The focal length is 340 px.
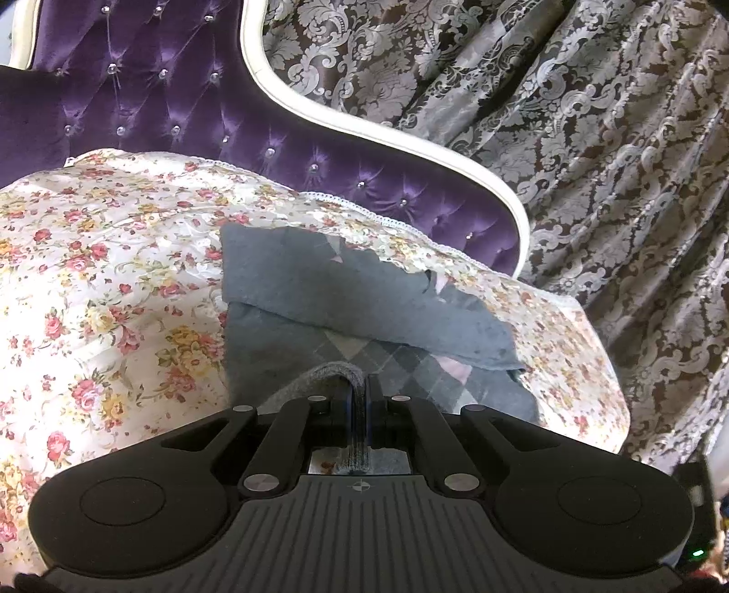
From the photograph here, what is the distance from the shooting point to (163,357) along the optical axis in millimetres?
231

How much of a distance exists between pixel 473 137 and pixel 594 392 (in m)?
0.58

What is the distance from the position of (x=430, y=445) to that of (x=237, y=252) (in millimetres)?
339

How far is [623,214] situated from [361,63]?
755mm

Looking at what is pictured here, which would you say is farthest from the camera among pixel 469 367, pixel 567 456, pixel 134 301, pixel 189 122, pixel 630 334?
pixel 630 334

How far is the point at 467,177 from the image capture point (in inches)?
26.25

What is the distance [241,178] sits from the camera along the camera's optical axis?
493 millimetres

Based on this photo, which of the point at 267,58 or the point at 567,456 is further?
the point at 267,58

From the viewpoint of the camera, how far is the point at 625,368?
2.293 feet

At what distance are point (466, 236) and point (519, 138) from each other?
26.4 cm

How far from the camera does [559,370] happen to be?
54.2 cm

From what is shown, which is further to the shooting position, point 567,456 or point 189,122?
point 189,122

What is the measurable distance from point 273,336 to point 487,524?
0.879 ft

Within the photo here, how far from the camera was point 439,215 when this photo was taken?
68.6 centimetres

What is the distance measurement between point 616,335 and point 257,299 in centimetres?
94.8

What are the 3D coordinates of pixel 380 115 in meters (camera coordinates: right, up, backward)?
(0.041, 0.376, -0.600)

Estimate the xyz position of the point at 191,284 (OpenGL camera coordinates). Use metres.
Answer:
(-0.164, 0.020, -0.303)

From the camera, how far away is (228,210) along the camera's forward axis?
0.44 m

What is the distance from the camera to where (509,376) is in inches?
16.83

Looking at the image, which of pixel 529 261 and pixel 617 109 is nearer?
pixel 617 109

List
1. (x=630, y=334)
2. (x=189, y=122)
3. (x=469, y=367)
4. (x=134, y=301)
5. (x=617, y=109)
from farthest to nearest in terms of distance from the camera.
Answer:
(x=630, y=334) → (x=617, y=109) → (x=189, y=122) → (x=469, y=367) → (x=134, y=301)

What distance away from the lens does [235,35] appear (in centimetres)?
43.4

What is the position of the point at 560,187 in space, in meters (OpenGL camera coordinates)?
(0.518, 0.301, -0.726)
